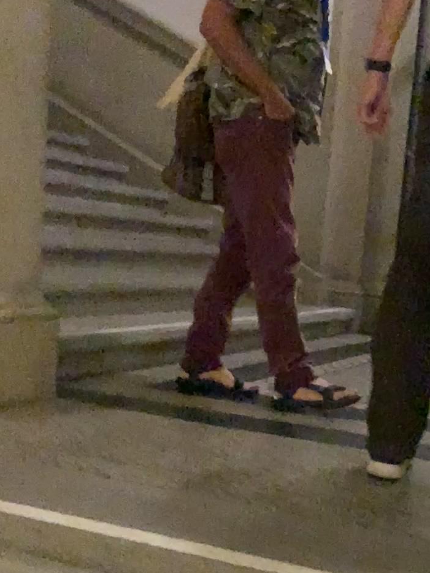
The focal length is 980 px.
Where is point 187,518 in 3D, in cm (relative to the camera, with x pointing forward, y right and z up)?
(179, -5, -43)

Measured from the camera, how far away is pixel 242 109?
121 inches

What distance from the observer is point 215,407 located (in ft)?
9.63

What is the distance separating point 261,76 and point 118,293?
1.42 m

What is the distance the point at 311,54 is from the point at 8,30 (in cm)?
93

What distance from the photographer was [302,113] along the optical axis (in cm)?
314

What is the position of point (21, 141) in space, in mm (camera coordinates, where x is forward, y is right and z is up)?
(2851, -539, 405)

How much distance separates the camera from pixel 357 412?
115 inches

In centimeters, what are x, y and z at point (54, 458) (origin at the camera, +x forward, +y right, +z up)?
(217, -35, -38)

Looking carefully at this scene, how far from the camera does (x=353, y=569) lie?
1.56m

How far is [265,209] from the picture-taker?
3.11 m

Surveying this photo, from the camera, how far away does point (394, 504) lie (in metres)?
1.99

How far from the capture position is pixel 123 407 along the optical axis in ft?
9.26

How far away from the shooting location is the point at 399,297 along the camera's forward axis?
231 centimetres
